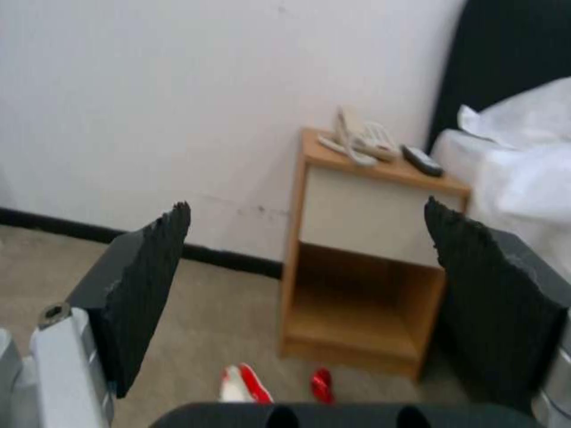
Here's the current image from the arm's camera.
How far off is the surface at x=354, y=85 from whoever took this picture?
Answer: around 37.0 in
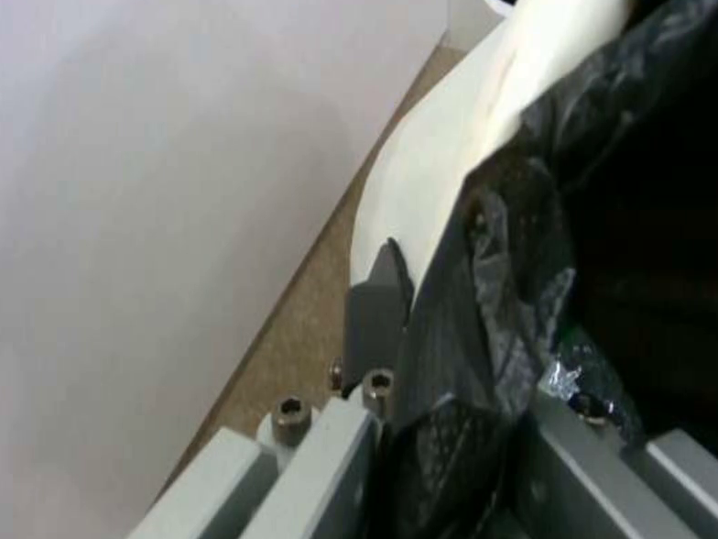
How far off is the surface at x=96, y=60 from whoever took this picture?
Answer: around 9.4 in
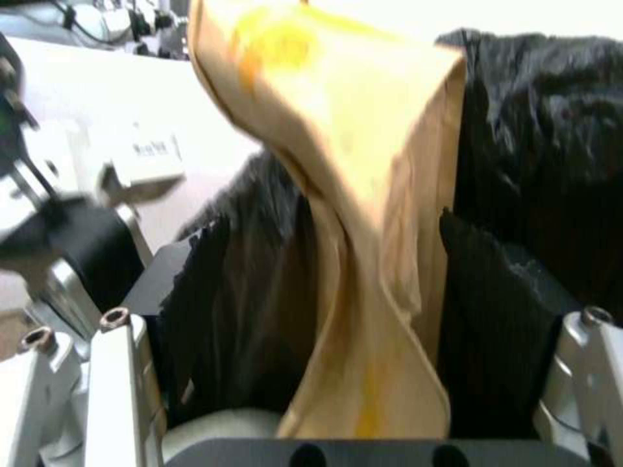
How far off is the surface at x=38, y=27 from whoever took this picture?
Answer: around 33.4 in
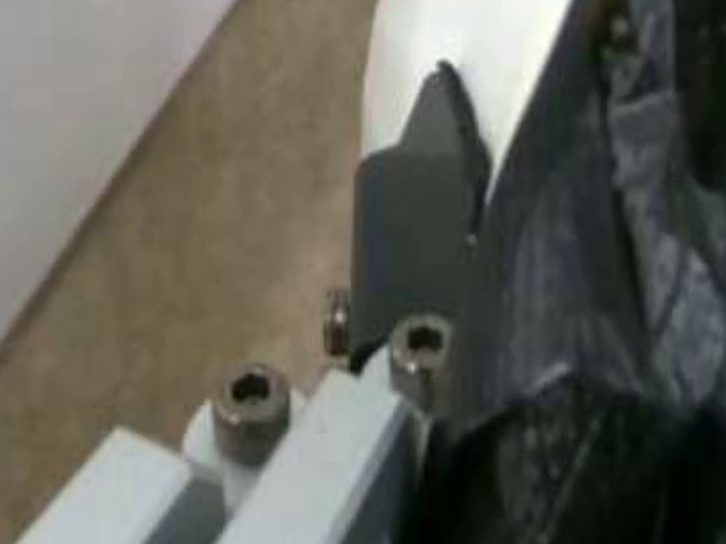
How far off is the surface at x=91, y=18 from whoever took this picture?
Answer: around 20.3 in
